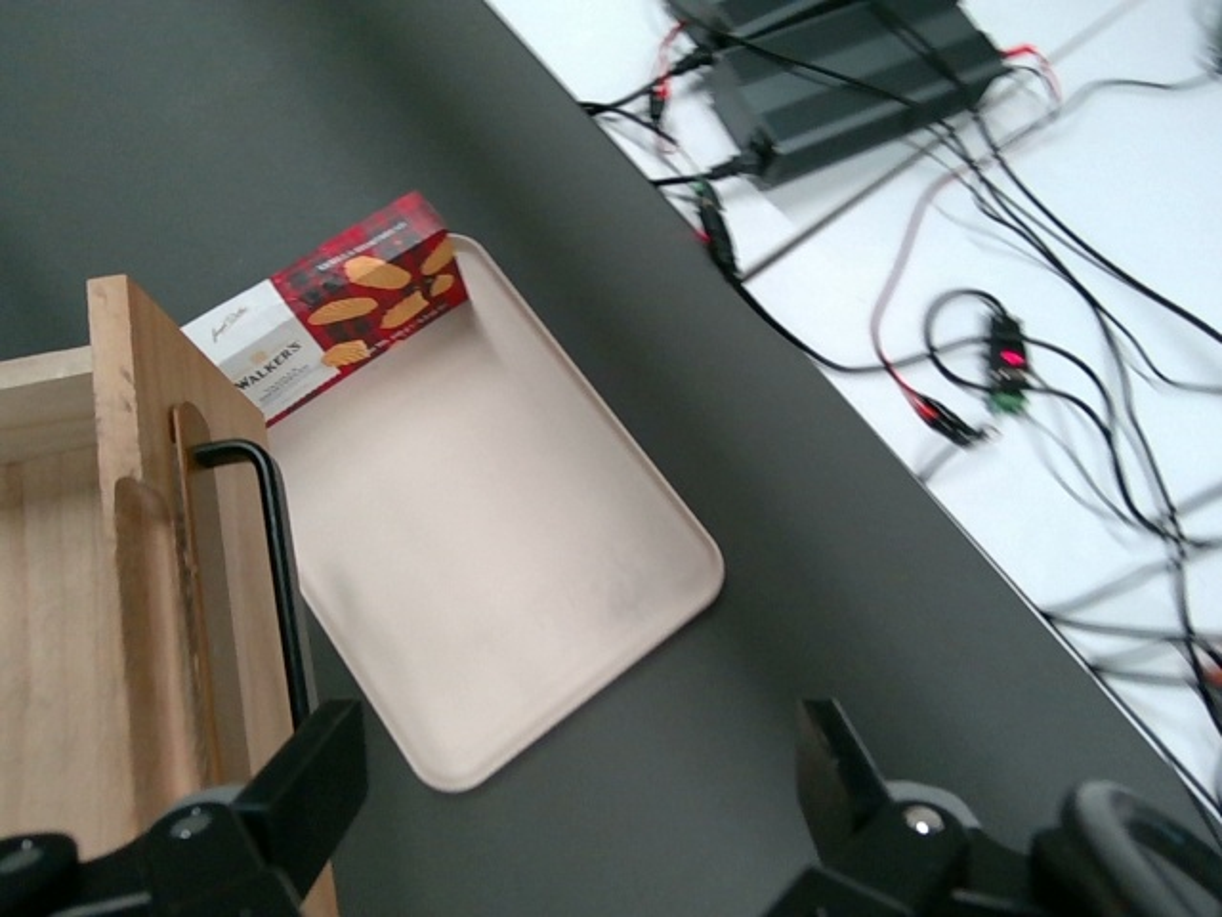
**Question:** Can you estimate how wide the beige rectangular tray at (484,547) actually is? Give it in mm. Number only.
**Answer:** 269

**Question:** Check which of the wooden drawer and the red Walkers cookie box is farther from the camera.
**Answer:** red Walkers cookie box

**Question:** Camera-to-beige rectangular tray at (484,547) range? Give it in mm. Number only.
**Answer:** 559

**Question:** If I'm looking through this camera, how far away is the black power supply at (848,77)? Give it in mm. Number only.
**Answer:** 645

